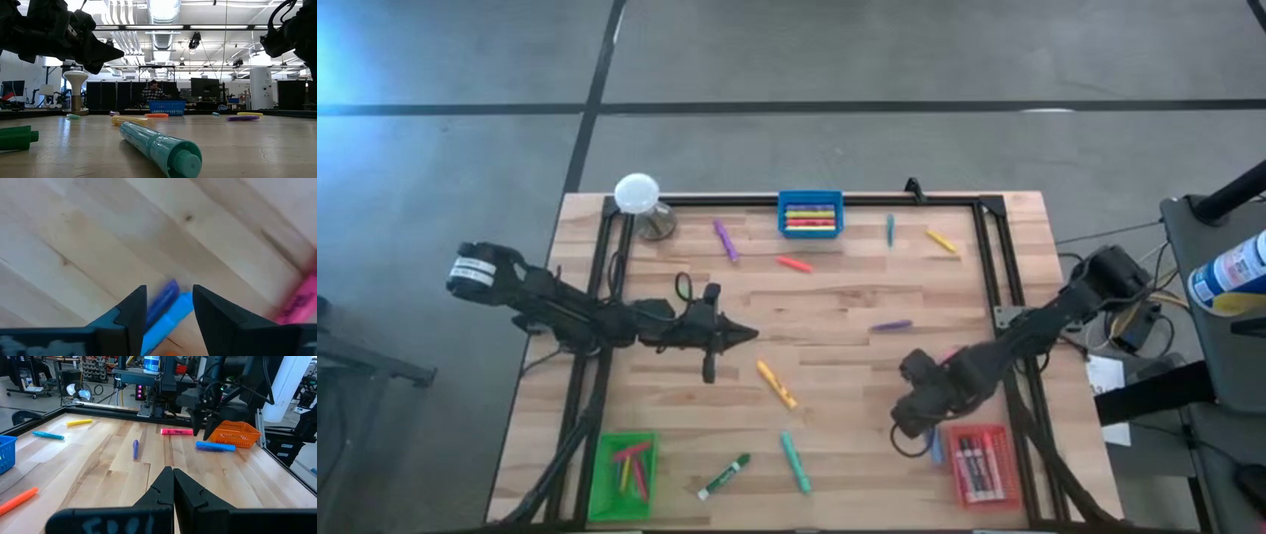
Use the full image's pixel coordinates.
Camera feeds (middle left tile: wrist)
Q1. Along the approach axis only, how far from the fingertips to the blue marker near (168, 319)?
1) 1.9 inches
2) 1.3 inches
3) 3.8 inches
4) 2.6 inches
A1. 2) 1.3 inches

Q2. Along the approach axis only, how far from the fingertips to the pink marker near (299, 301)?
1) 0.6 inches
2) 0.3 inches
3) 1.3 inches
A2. 3) 1.3 inches

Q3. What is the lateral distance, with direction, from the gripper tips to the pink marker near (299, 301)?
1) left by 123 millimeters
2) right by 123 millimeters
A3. 2) right by 123 millimeters

